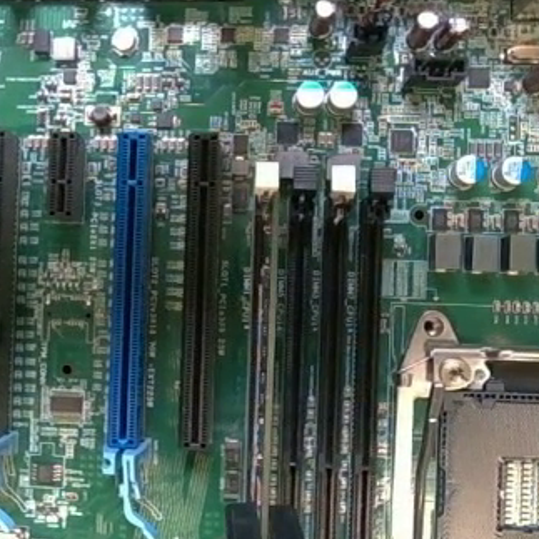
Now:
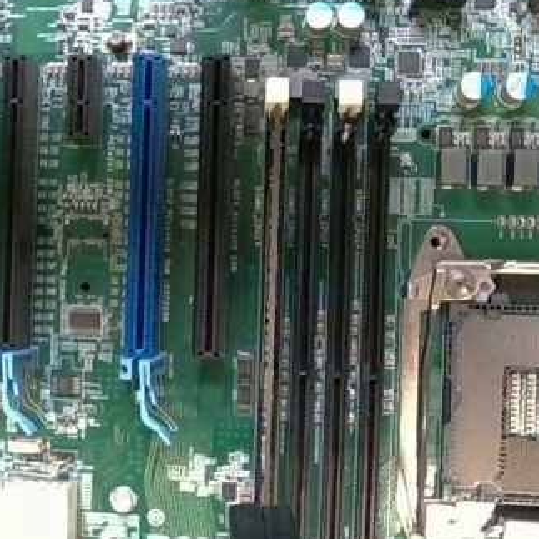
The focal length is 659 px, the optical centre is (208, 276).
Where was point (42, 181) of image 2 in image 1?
[22, 259]
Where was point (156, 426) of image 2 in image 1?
[139, 522]
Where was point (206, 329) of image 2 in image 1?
[192, 417]
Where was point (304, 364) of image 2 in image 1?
[294, 453]
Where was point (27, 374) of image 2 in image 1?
[5, 461]
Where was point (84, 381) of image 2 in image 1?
[65, 468]
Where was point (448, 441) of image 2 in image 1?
[442, 533]
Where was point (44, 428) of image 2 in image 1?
[23, 517]
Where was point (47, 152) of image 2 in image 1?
[27, 229]
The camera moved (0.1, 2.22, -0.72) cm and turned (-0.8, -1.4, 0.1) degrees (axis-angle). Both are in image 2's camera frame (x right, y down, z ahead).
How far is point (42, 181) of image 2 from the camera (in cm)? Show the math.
Match in image 1: (22, 259)
Lens distortion: small
Corrected for the turn = (22, 259) rotated by (0.8, 1.4, -0.1) degrees = (39, 250)
Parallax in y = 250 - 181 = 69 px
Pixels from centre = 250 - 276 = -26 px
Depth = (focal length * move down - pixels from centre * move ahead) / parallax = (659 * 2.22 - (-26) * (-0.72)) / 69 = (1462.98 - 18.72) / 69 = 1444.26 / 69 = 20.9 cm
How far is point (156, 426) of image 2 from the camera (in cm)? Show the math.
Match in image 1: (139, 522)
Lens distortion: small
Corrected for the turn = (139, 522) rotated by (0.8, 1.4, -0.1) degrees = (156, 511)
Parallax in y = 511 - 426 = 85 px
Pixels from centre = 511 - 276 = 235 px
Depth = (focal length * move down - pixels from centre * move ahead) / parallax = (659 * 2.22 - 235 * (-0.72)) / 85 = (1462.98 - (-169.2)) / 85 = 1632.18 / 85 = 19.2 cm
